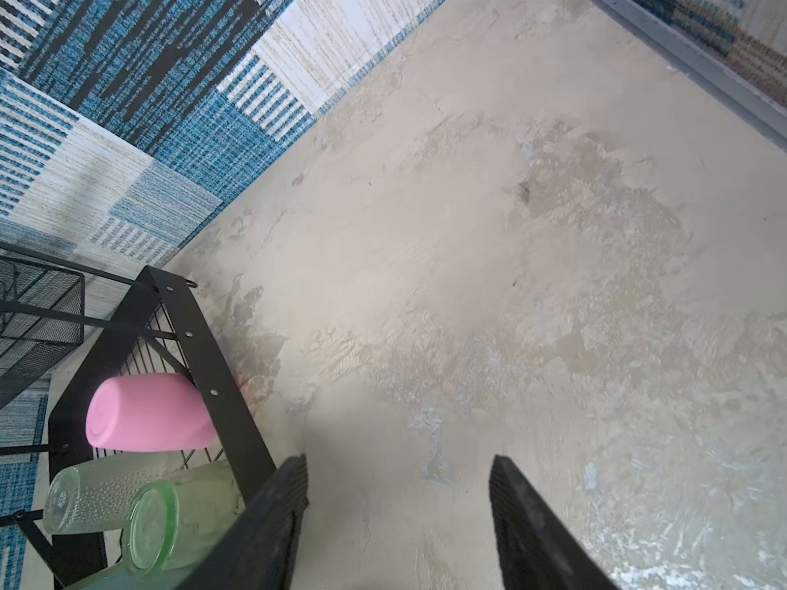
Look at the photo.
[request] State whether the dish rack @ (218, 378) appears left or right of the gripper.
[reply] Left, that's it.
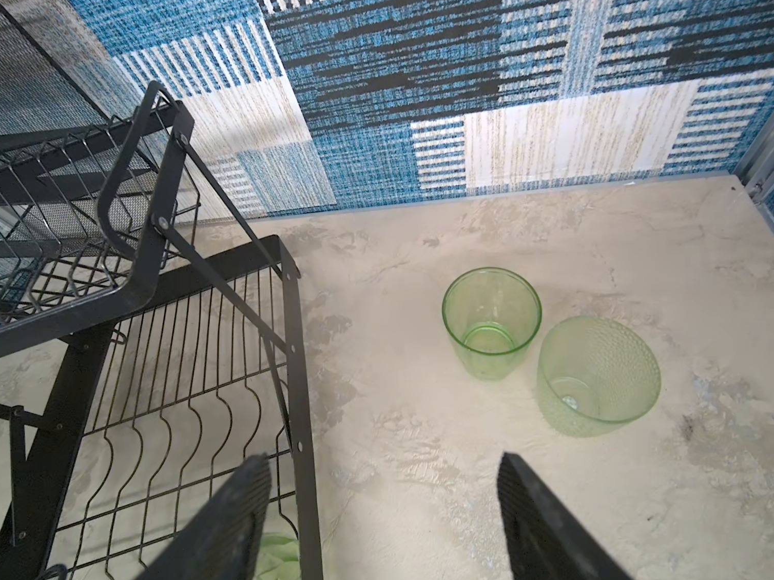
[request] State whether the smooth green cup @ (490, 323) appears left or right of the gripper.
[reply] Right, that's it.
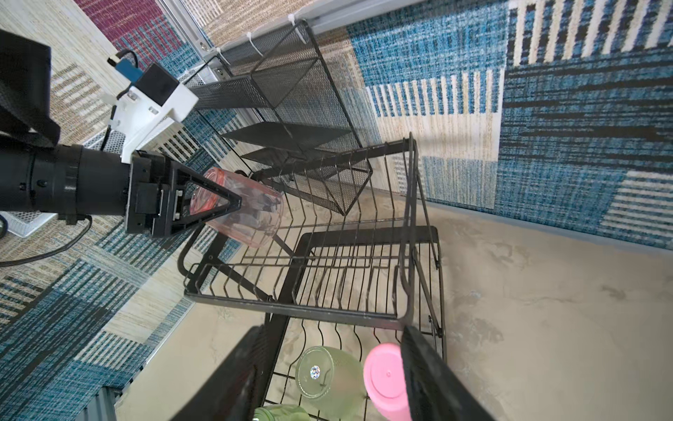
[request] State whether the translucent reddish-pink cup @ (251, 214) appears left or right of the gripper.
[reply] Left, that's it.
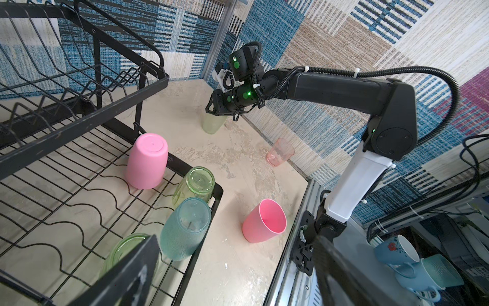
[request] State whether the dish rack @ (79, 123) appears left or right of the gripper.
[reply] Left, that's it.
